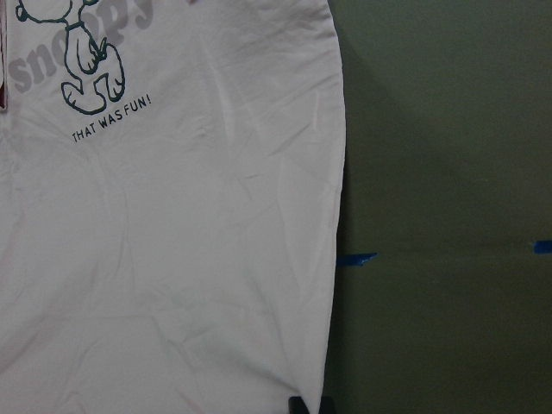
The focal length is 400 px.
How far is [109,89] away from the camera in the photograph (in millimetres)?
403

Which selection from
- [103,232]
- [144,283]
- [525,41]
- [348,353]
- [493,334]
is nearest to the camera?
[525,41]

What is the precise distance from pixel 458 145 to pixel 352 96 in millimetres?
91

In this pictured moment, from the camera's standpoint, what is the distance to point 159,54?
1.237 ft

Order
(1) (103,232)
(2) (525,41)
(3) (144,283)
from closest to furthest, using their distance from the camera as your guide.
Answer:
(2) (525,41) < (3) (144,283) < (1) (103,232)

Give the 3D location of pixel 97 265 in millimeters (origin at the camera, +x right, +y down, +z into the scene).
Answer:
(-195, 65, 434)

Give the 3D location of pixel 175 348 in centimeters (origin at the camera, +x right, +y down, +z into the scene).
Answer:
(-9.7, 13.7, 38.2)

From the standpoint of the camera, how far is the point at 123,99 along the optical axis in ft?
1.311

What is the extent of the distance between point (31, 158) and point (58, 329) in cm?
19.7

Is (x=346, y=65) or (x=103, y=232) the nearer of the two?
(x=346, y=65)

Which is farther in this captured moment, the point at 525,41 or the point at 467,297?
the point at 467,297

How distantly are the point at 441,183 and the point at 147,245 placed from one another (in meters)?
0.286

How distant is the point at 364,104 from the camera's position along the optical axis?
0.324m

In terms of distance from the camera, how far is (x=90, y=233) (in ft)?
1.445

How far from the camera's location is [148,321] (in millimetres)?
399

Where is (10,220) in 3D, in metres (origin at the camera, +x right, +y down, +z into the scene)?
(-0.325, 0.018, 0.485)

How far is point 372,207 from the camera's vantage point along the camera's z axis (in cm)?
33.7

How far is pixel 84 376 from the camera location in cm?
42.5

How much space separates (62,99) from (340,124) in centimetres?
30.0

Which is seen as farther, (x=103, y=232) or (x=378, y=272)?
(x=103, y=232)

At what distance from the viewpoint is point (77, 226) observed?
1.465ft

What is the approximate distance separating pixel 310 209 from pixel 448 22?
0.177 meters

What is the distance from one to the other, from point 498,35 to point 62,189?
444 millimetres
